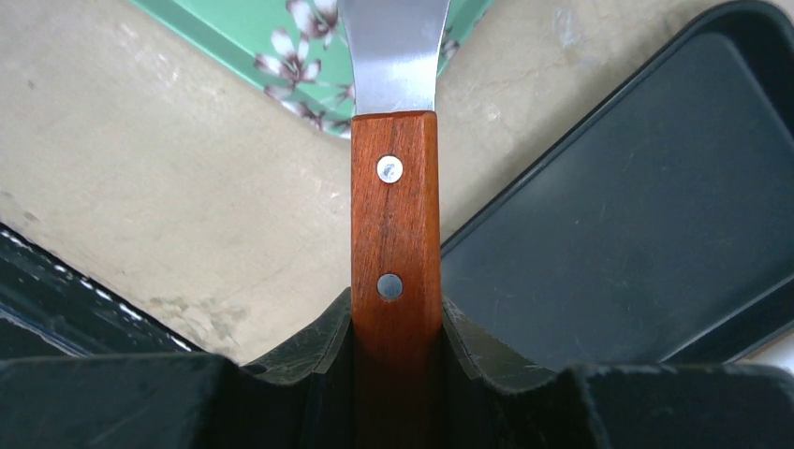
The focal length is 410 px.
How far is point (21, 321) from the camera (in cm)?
31.4
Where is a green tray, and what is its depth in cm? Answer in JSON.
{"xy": [273, 39], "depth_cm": 23.8}
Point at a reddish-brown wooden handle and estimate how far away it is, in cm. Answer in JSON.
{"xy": [398, 388], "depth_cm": 10.1}
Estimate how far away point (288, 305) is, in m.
0.320
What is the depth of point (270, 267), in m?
0.306
